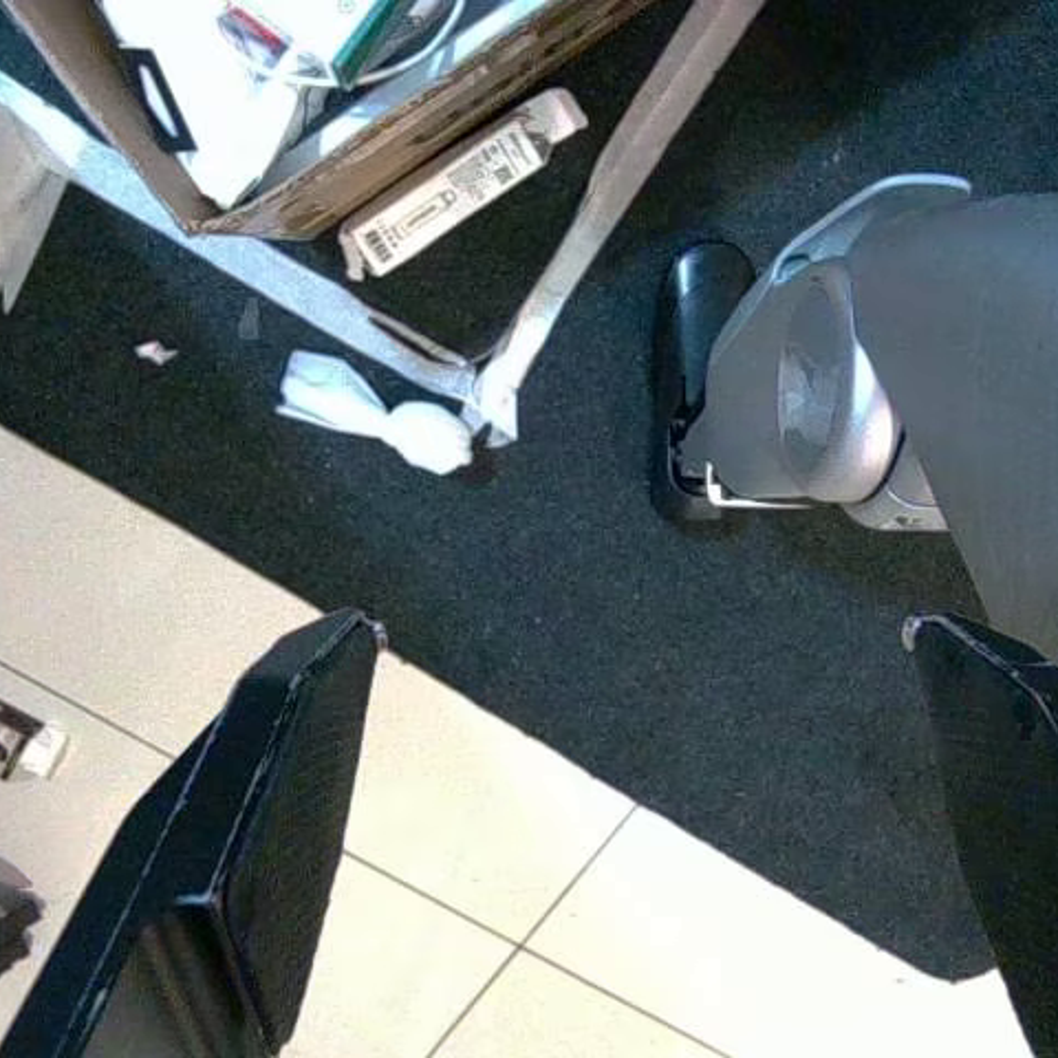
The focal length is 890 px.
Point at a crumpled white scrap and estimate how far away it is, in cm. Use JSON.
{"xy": [384, 417], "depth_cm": 61.5}
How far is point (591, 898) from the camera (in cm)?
76.4
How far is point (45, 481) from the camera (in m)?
0.650
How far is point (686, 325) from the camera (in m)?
0.573
